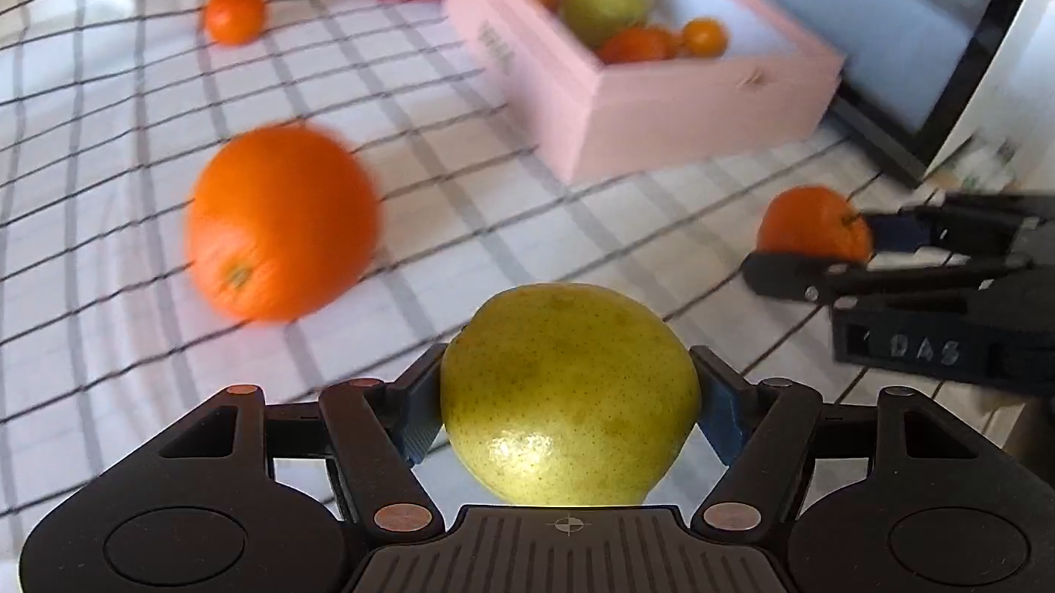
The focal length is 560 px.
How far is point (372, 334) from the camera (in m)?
0.197
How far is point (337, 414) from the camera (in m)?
0.084
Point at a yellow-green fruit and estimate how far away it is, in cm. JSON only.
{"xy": [570, 394], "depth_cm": 10.6}
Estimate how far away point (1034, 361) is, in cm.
9.8
